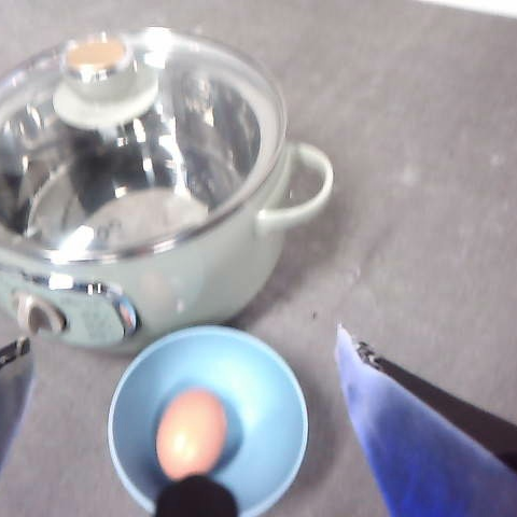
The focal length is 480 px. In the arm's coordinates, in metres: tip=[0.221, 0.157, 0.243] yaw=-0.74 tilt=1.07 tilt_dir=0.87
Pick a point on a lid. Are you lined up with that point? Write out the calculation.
Lid: pixel (119, 145)
Where the gripper would land if lowered vertically: below the image
Offset right in the image ≈ -0.076 m
Offset up in the image ≈ 0.311 m
Image right, in the arm's axes = (cos(yaw), sin(yaw)) = (cos(-0.74), sin(-0.74)) = (0.738, -0.674)
Image up, in the arm's axes = (-sin(yaw), cos(yaw)) = (0.674, 0.738)
Move = offset right · image right + offset up · image up = -0.076 · (0.738, -0.674) + 0.311 · (0.674, 0.738) = (0.154, 0.281) m
New position = tip + move = (0.221, 0.157) + (0.154, 0.281) = (0.375, 0.438) m
Distance to move = √(0.154² + 0.281²) = 0.320 m
Lined up (within 0.02 m)? 0.320 ≥ 0.02, so no
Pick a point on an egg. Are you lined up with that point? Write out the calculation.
Egg: pixel (191, 432)
Where the gripper would land if lowered vertically: below the image
Offset right in the image ≈ -0.011 m
Offset up in the image ≈ 0.056 m
Image right, in the arm's axes = (cos(yaw), sin(yaw)) = (cos(-0.74), sin(-0.74)) = (0.738, -0.674)
Image up, in the arm's axes = (-sin(yaw), cos(yaw)) = (0.674, 0.738)
Move = offset right · image right + offset up · image up = -0.011 · (0.738, -0.674) + 0.056 · (0.674, 0.738) = (0.030, 0.049) m
New position = tip + move = (0.221, 0.157) + (0.030, 0.049) = (0.251, 0.206) m
Distance to move = √(0.030² + 0.049²) = 0.057 m
Lined up (within 0.02 m)? 0.057 ≥ 0.02, so no
